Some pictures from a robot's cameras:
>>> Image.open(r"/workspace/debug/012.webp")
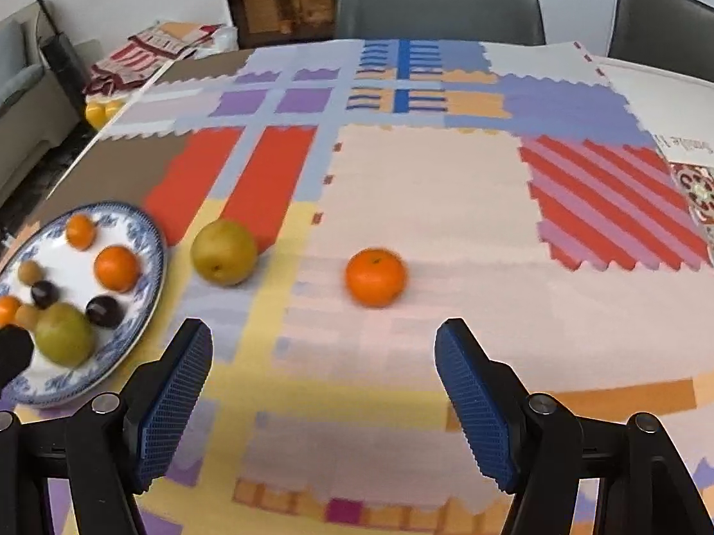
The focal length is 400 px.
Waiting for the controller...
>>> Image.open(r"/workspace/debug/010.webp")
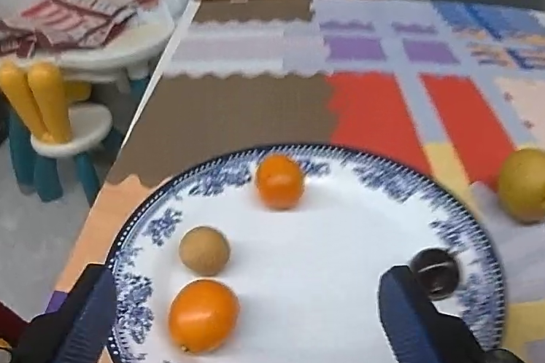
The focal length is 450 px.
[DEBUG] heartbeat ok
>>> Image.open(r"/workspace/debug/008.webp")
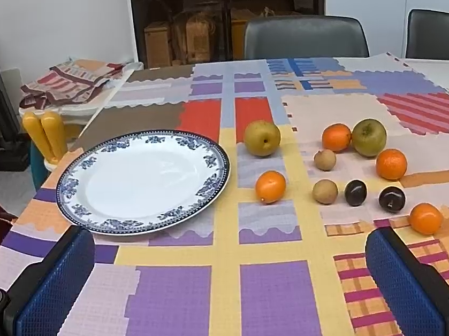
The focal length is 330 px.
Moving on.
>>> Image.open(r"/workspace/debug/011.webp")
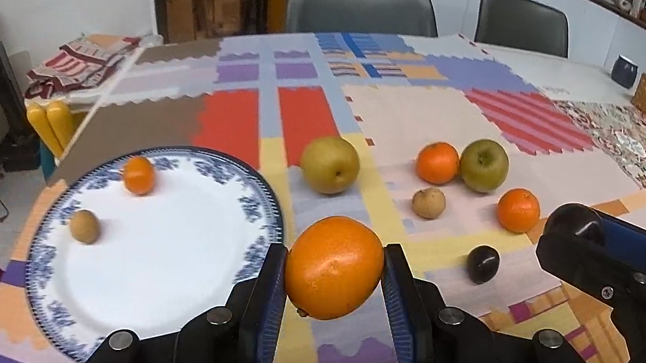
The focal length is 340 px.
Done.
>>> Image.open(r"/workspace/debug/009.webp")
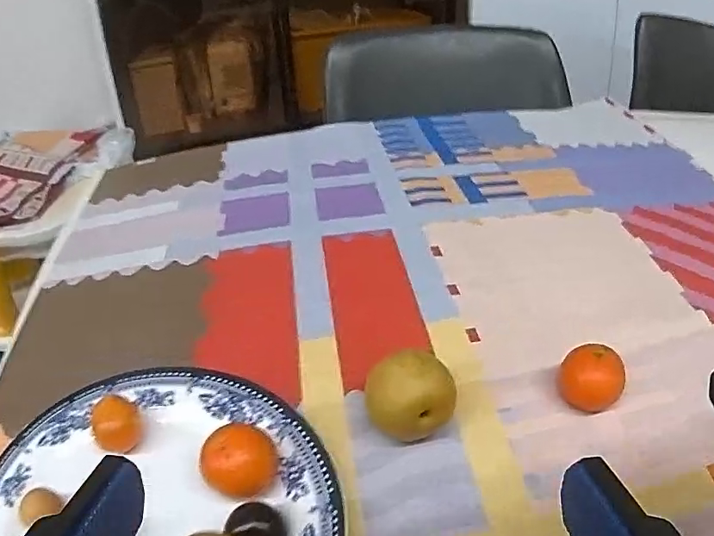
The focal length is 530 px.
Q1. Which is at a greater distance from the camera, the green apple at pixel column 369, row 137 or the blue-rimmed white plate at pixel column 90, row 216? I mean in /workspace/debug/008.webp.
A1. The green apple

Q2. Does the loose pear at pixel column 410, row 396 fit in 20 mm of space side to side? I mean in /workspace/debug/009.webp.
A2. No

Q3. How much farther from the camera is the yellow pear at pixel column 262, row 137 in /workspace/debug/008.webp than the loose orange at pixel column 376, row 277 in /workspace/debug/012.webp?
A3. 169 mm

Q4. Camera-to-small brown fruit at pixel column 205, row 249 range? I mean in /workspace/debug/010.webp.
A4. Approximately 235 mm

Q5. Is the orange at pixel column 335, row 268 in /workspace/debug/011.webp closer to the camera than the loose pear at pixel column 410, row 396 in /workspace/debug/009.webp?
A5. Yes

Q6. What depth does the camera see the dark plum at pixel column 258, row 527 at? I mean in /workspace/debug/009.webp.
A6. Approximately 227 mm

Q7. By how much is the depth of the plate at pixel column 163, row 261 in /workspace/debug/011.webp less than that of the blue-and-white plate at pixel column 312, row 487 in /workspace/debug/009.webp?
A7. 42 mm

